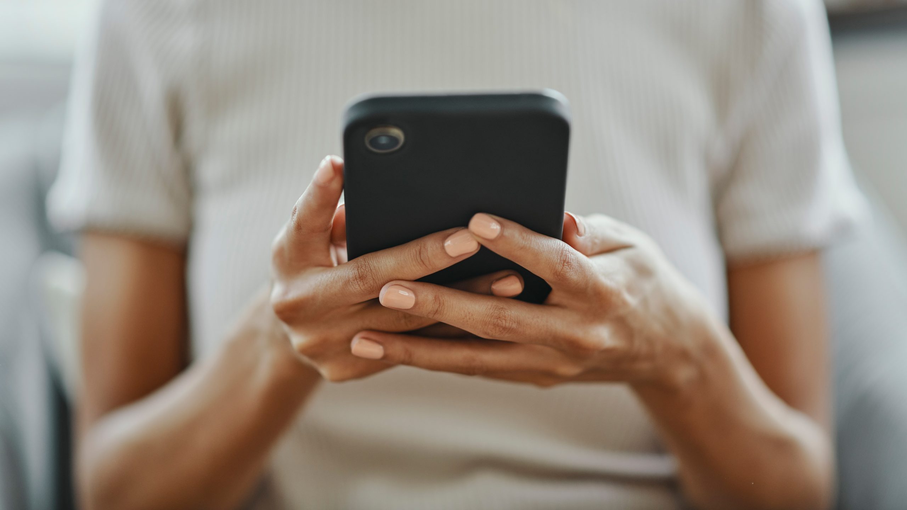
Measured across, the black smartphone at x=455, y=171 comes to 7.8cm.
